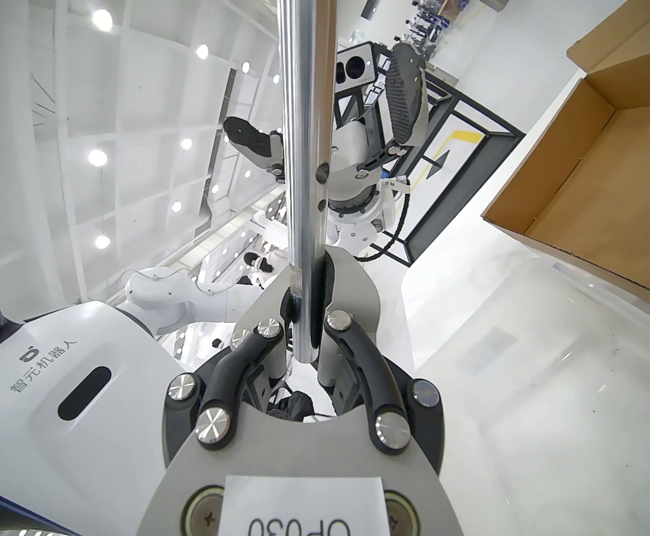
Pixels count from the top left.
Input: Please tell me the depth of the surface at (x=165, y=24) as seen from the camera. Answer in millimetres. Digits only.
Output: 2895
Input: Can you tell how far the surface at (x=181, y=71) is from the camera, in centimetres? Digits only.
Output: 336.6
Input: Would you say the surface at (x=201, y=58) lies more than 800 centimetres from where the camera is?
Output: No.
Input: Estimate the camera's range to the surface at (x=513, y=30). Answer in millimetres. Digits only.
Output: 2272
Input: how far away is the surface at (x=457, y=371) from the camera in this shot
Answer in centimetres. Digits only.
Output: 28.3
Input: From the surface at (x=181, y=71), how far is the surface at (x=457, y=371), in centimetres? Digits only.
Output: 470.6
